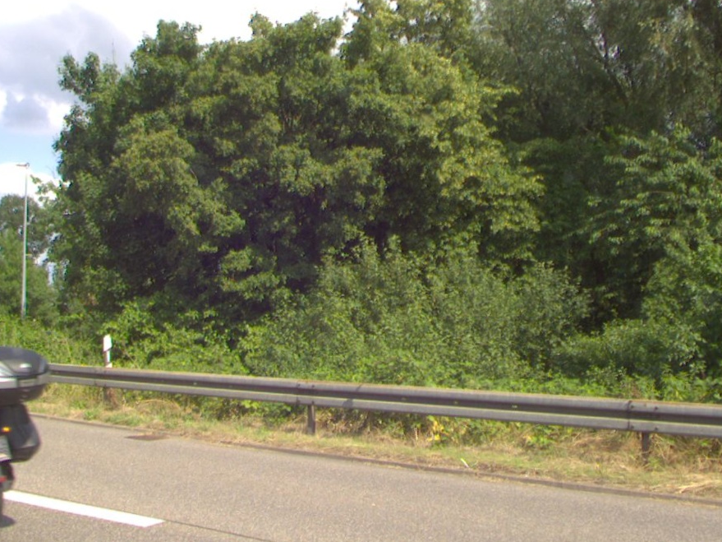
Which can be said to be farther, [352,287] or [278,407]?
[352,287]

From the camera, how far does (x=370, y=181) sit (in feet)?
76.0

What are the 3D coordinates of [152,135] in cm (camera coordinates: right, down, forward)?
(-618, -385, 2338)

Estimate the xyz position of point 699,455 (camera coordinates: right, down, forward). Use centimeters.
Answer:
(349, 185, 885)

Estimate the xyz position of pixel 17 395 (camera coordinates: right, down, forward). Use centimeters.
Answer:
(-205, 71, 459)

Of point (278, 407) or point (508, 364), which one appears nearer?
point (278, 407)

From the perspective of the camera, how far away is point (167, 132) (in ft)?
82.3

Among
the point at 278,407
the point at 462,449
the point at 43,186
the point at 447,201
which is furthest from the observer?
the point at 43,186

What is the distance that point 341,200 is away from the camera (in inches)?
940

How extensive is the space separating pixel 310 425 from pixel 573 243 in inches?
651

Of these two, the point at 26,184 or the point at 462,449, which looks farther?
the point at 26,184

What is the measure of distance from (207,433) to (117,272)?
1669 centimetres

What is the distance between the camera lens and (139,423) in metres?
11.3

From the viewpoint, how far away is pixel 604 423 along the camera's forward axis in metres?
8.51

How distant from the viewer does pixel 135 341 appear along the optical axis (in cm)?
2168

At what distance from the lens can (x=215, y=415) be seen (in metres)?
12.0

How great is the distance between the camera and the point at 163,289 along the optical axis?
26703mm

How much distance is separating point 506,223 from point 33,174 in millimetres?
29752

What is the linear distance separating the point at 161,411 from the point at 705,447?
24.9 feet

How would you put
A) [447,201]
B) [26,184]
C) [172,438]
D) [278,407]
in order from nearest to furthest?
1. [172,438]
2. [278,407]
3. [447,201]
4. [26,184]

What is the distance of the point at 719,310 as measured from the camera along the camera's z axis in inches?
459

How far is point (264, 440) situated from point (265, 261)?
12171 millimetres

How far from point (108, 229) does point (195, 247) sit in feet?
23.7
